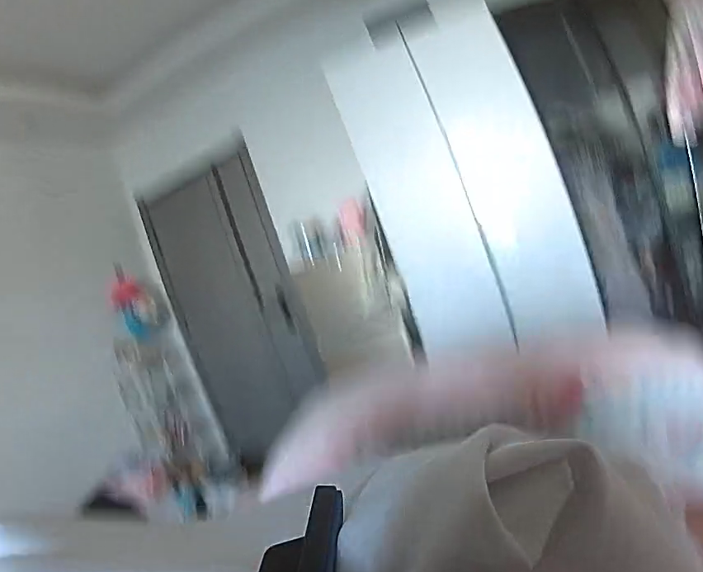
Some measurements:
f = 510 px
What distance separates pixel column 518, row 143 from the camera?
1951 mm
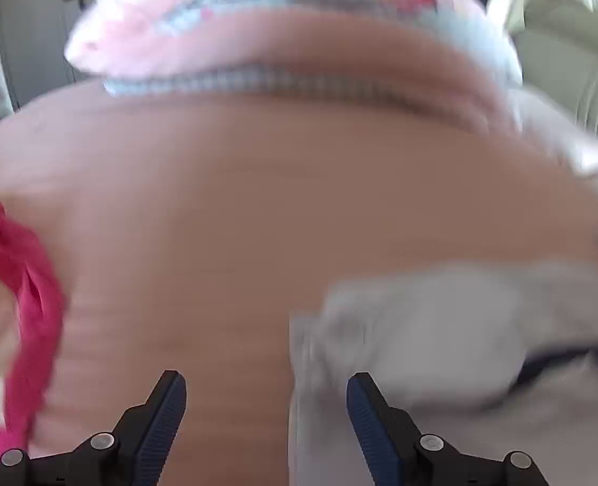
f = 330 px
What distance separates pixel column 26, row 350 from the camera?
162 mm
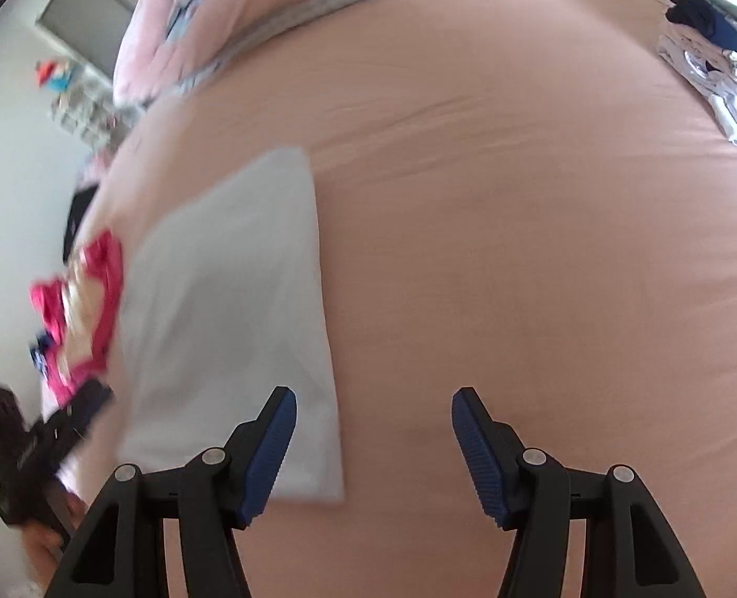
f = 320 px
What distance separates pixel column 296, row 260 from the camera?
199 mm
